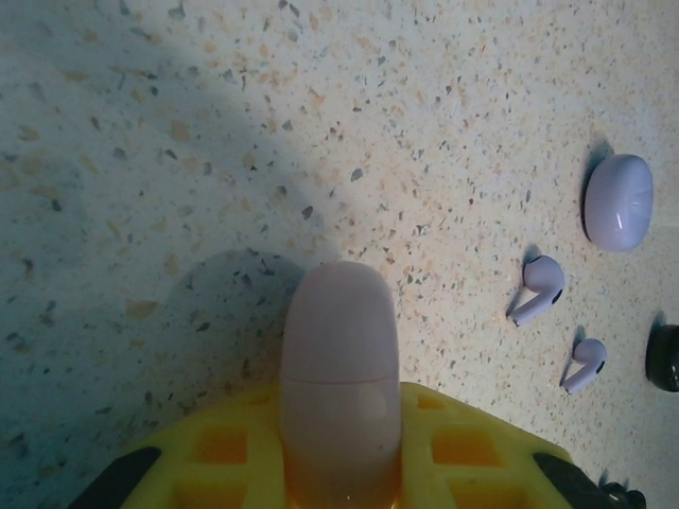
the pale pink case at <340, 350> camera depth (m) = 0.066
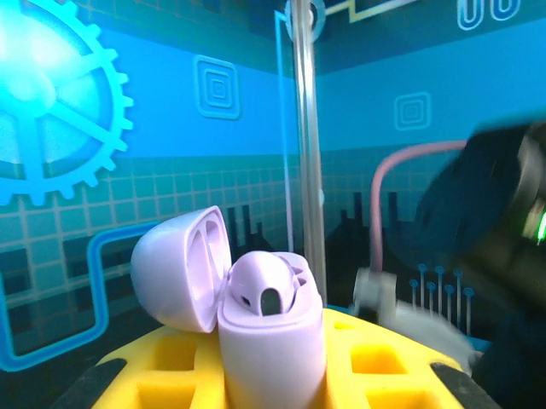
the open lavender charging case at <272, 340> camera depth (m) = 0.053
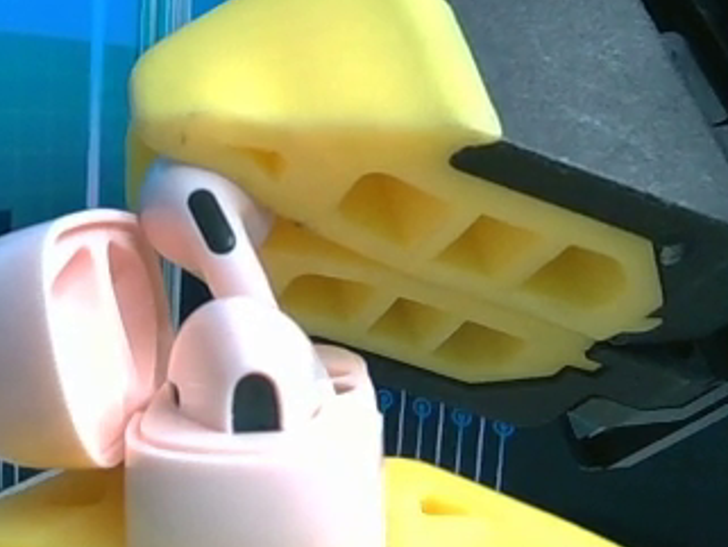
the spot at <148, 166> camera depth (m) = 0.100
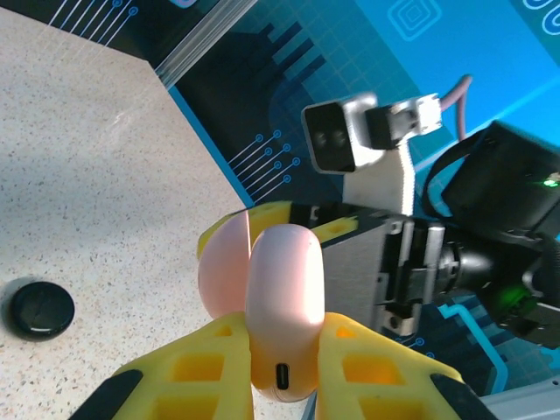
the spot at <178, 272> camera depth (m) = 0.446
